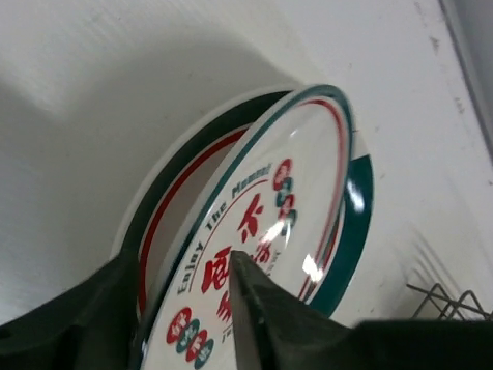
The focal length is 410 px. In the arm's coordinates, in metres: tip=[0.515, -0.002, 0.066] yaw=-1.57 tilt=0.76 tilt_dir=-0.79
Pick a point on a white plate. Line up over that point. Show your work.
White plate: at (273, 203)
Spot straight below the gripper: (154, 239)
Error right in the image ≈ 0.072 m
Error up in the image ≈ -0.001 m
Image right, in the arm's axes = (cos(yaw), sin(yaw)) = (cos(-1.57), sin(-1.57)) = (0.001, -1.000)
Image up, in the arm's axes = (-sin(yaw), cos(yaw)) = (1.000, 0.001)
Move = error right * image right + error up * image up = 0.072 * (0.001, -1.000) + (-0.001) * (1.000, 0.001) = (-0.001, -0.072) m
Goal = tip + move = (0.515, -0.002) + (-0.001, -0.072) = (0.514, -0.074) m
Distance to move = sqrt((-0.001)^2 + (-0.072)^2) = 0.072 m
Already lined up (within 0.02 m)? 0.072 >= 0.02, so no
